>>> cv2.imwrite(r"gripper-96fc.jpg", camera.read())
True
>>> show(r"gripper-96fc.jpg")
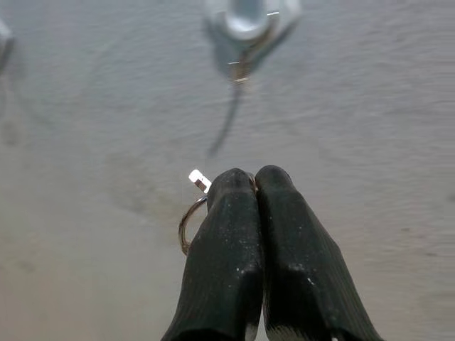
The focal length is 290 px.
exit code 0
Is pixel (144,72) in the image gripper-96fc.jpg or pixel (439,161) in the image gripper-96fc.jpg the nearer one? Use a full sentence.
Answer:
Of pixel (144,72) in the image gripper-96fc.jpg and pixel (439,161) in the image gripper-96fc.jpg, the one in front from the camera's view is pixel (439,161) in the image gripper-96fc.jpg.
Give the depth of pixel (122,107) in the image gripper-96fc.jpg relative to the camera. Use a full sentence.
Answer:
The z-distance from the camera to pixel (122,107) in the image gripper-96fc.jpg is 22 centimetres.
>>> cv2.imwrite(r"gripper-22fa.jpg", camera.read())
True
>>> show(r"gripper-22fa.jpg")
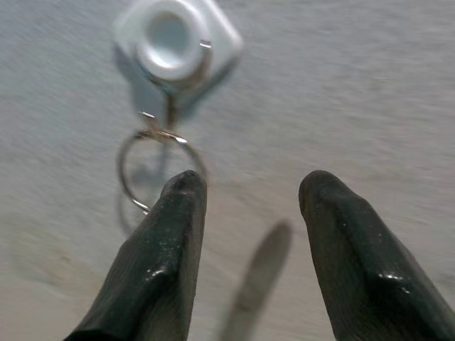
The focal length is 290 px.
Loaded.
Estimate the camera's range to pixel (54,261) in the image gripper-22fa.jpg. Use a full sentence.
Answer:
The z-distance from the camera to pixel (54,261) in the image gripper-22fa.jpg is 18 centimetres.
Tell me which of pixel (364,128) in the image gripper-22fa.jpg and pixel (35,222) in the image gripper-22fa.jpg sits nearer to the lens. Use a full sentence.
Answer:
Between pixel (364,128) in the image gripper-22fa.jpg and pixel (35,222) in the image gripper-22fa.jpg, the lens is nearest to pixel (364,128) in the image gripper-22fa.jpg.
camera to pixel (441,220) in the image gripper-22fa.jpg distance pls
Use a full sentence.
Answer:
Pixel (441,220) in the image gripper-22fa.jpg has a depth from the camera of 11 centimetres.
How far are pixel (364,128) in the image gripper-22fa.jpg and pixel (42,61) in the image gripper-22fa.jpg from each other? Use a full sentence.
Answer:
Between pixel (364,128) in the image gripper-22fa.jpg and pixel (42,61) in the image gripper-22fa.jpg, the distance is 14 centimetres.
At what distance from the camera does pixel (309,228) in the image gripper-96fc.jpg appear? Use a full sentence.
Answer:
The range from the camera to pixel (309,228) in the image gripper-96fc.jpg is 6 centimetres.
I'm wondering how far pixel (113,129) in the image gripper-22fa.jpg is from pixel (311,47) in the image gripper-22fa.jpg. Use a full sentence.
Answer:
A string stretched from pixel (311,47) in the image gripper-22fa.jpg to pixel (113,129) in the image gripper-22fa.jpg would measure 9 centimetres.
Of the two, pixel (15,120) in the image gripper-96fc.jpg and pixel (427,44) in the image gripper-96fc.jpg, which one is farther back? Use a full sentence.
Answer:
Out of pixel (15,120) in the image gripper-96fc.jpg and pixel (427,44) in the image gripper-96fc.jpg, the one further from the camera is pixel (15,120) in the image gripper-96fc.jpg.
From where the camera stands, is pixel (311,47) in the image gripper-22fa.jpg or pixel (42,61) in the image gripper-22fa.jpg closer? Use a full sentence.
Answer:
Measured from the camera, the closer of pixel (311,47) in the image gripper-22fa.jpg and pixel (42,61) in the image gripper-22fa.jpg is pixel (311,47) in the image gripper-22fa.jpg.
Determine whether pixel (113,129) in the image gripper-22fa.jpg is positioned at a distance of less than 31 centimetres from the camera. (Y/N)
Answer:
Y
